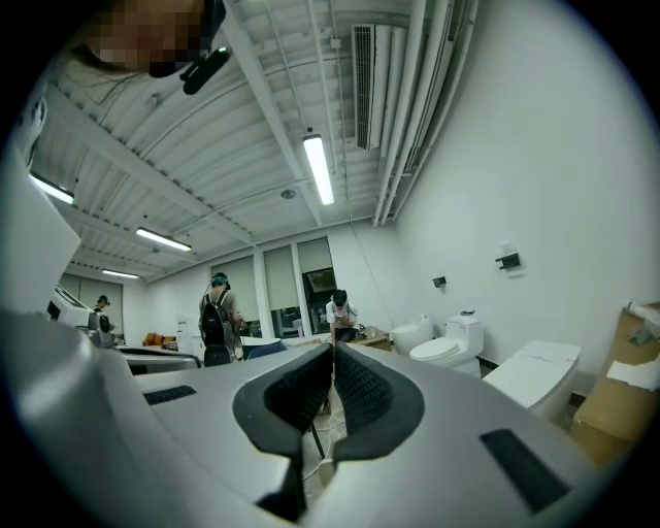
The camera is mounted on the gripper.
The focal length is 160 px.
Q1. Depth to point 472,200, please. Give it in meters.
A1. 1.15

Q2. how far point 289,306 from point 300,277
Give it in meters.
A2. 0.73

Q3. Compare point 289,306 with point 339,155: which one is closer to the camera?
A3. point 339,155

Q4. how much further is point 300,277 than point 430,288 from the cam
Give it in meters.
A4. 1.20

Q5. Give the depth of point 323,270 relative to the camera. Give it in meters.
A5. 3.60

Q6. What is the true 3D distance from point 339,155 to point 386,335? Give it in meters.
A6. 2.53

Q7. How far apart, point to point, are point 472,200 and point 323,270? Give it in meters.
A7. 3.01

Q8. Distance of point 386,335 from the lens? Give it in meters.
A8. 1.92

